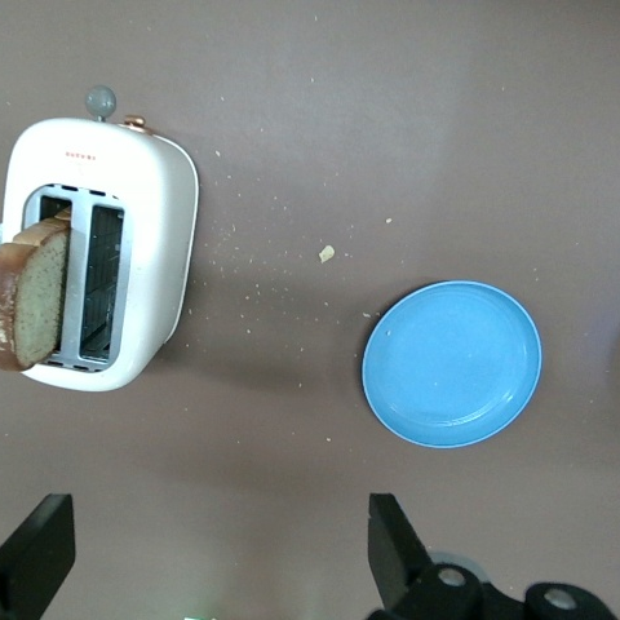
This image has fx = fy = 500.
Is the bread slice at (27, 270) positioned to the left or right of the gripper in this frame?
left

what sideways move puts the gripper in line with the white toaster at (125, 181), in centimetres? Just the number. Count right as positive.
-8.8

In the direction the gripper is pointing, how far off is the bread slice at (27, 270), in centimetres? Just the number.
18.4

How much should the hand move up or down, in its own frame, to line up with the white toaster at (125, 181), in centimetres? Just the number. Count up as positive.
14.5

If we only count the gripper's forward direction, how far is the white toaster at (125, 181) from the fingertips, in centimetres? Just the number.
22.7

